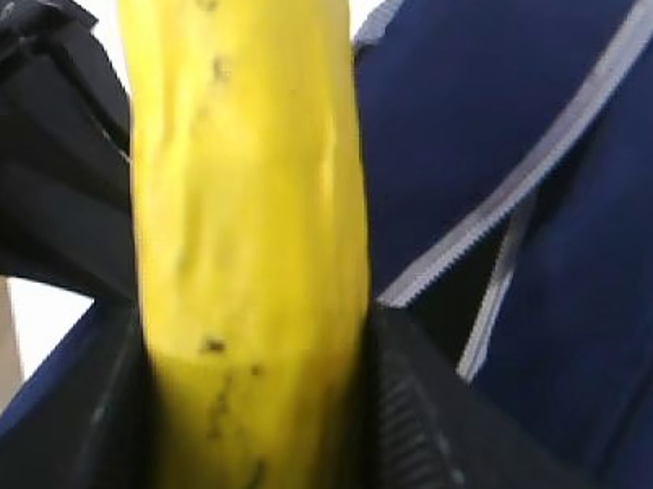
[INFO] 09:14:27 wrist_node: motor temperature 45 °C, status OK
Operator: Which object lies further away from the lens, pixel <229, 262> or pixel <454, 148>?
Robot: pixel <454, 148>
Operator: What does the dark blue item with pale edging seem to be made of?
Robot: Woven fabric
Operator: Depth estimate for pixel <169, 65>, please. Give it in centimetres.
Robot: 9.9
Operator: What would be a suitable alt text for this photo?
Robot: A close-up of a long yellow object with dark specks in front of navy material with pale trim.
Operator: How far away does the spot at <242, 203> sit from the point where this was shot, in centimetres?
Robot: 9.9
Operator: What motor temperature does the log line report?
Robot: 45 °C
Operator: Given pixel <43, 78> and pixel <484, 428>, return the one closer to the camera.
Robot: pixel <484, 428>
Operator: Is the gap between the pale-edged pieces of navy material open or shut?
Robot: Open
